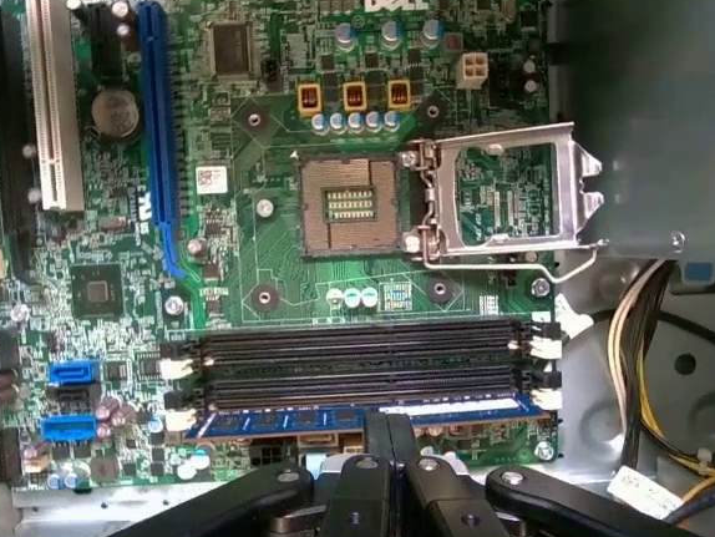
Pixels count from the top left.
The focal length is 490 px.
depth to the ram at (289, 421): 19 cm.
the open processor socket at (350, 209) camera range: 21 cm.
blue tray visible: No.
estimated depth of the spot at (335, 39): 20 cm.
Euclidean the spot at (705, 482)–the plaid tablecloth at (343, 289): Not in frame.
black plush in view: No.
